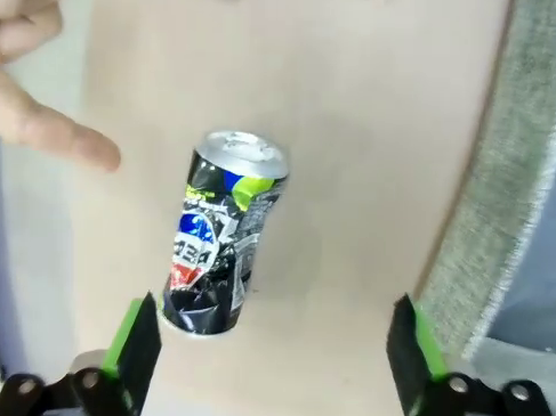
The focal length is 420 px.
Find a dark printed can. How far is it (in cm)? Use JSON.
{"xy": [227, 236], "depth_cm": 21.5}
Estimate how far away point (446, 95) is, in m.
0.202
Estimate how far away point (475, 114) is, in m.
0.200
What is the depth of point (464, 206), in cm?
20.0
